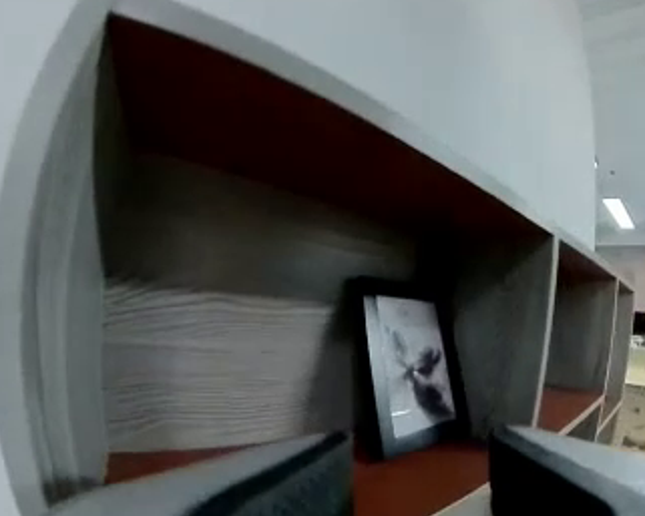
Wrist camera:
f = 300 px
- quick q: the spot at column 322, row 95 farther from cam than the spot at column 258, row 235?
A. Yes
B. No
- B
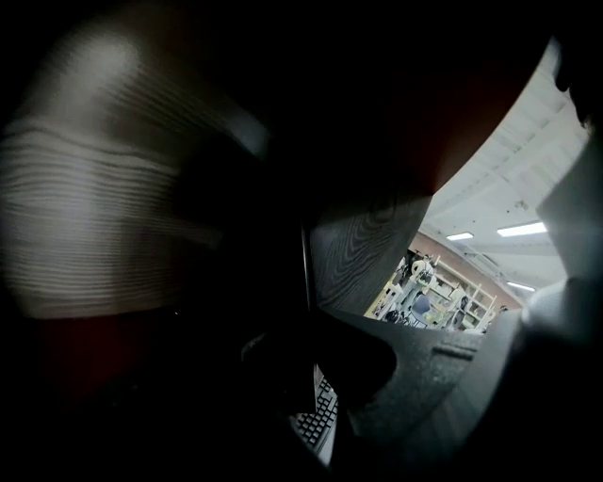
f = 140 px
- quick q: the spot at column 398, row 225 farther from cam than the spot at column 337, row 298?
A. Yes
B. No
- B
